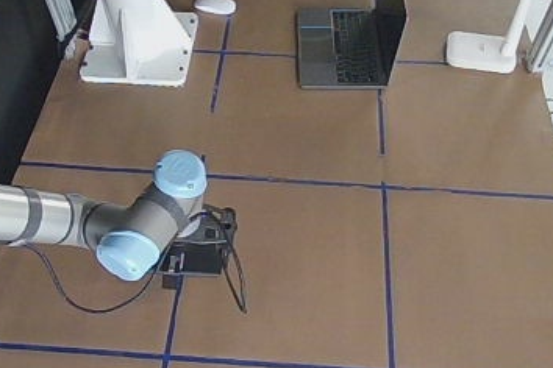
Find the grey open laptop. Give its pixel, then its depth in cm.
(347, 49), 147.4 cm
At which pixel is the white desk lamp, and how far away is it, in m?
(472, 50), 1.454 m
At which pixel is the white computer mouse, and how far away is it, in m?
(216, 3), 1.563 m
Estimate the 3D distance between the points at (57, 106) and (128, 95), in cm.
16.8
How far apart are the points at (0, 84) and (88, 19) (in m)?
0.26
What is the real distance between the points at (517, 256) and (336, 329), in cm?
39.8
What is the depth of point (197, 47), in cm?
148.5
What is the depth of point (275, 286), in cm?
110.6
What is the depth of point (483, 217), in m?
1.20
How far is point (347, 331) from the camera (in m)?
1.05
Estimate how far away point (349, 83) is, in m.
1.41
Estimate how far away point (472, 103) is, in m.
1.39
